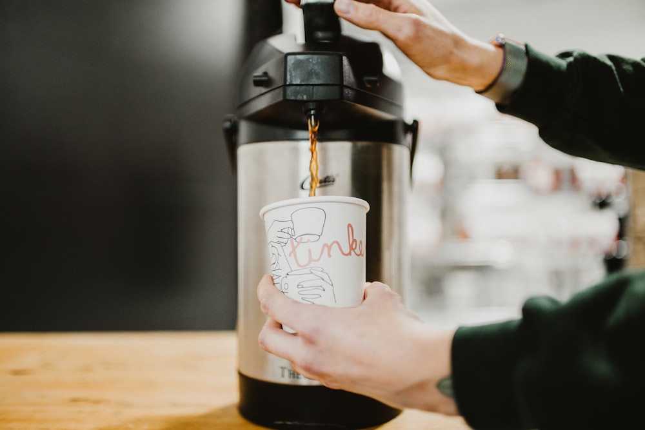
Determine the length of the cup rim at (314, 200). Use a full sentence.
The longest measurement of the cup rim at (314, 200) is around 89 mm.

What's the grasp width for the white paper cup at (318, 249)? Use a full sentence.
The white paper cup at (318, 249) is approximately 84 mm in width.

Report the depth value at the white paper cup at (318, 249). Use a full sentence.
The z-distance from the camera to the white paper cup at (318, 249) is 554 mm.

